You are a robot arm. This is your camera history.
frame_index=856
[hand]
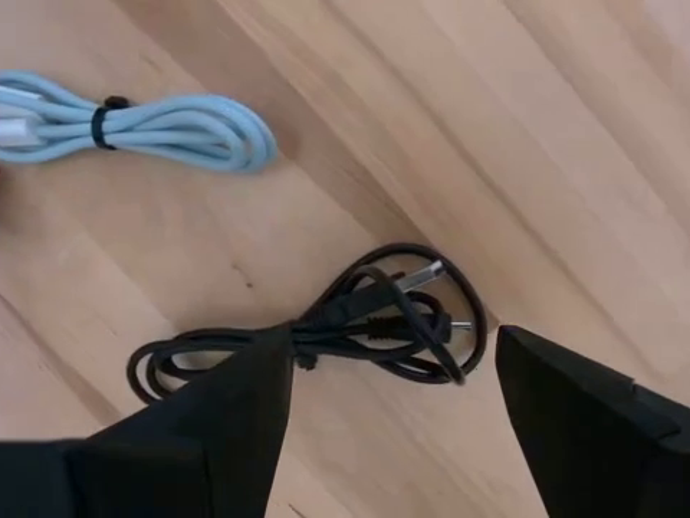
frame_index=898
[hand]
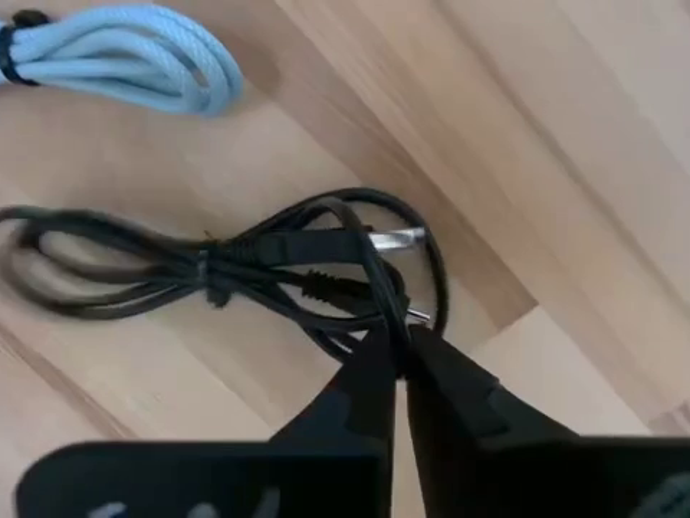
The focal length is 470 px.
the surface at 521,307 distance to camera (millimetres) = 128
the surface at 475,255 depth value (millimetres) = 125
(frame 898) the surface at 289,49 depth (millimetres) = 116
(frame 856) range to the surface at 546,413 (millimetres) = 83
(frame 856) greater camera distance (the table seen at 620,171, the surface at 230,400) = table seen at 620,171
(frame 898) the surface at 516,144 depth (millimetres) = 114
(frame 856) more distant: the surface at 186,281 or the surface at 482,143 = surface at 186,281
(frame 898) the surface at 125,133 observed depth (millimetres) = 130
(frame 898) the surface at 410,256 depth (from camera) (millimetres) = 128
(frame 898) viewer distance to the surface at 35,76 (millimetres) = 117
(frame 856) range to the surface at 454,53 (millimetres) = 146
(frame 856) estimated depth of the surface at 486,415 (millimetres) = 166
